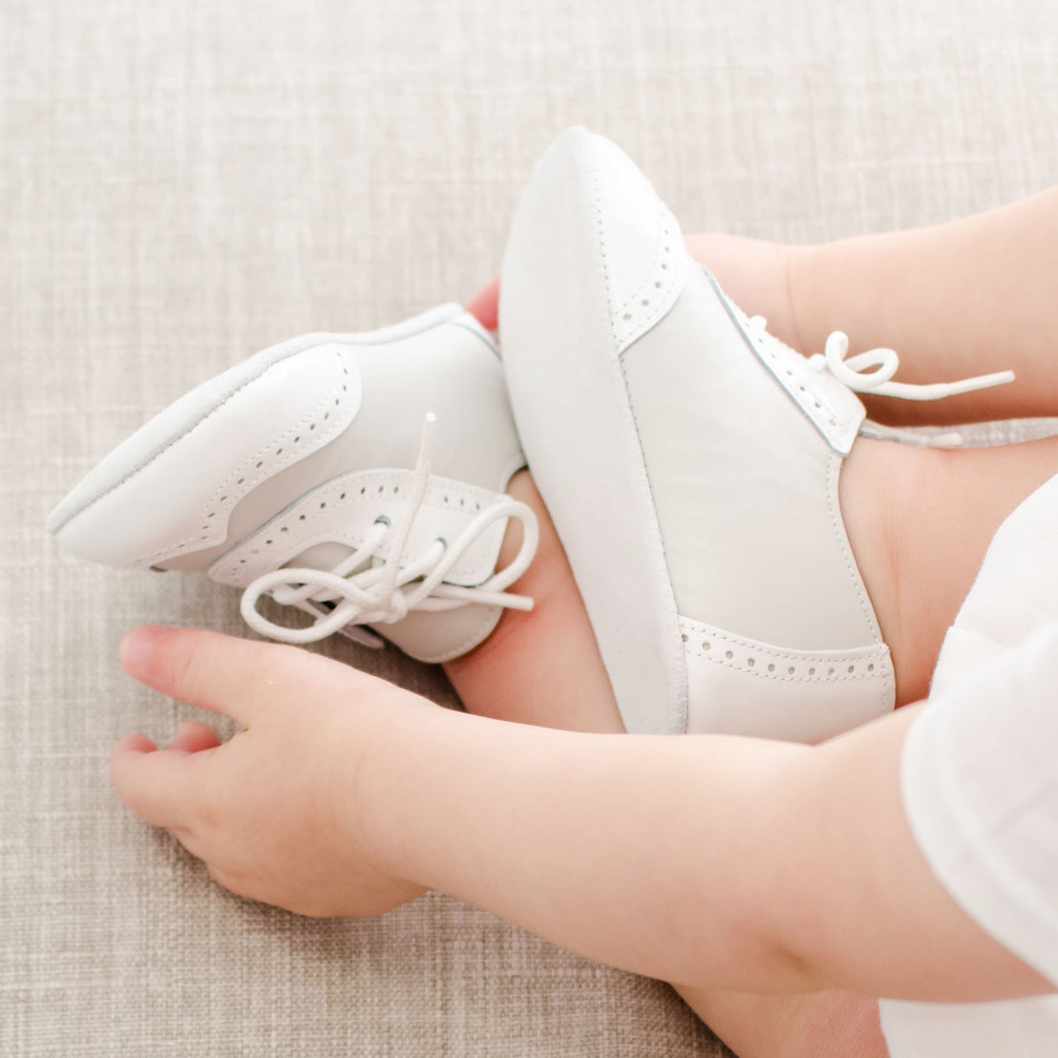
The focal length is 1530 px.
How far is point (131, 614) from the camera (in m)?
0.272
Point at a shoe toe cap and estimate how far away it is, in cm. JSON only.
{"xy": [207, 457], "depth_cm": 24.0}
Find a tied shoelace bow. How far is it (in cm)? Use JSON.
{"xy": [391, 575], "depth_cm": 25.7}
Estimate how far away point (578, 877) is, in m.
0.197
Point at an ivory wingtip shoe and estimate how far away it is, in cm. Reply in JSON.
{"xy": [682, 468], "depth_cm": 25.1}
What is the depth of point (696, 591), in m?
0.248
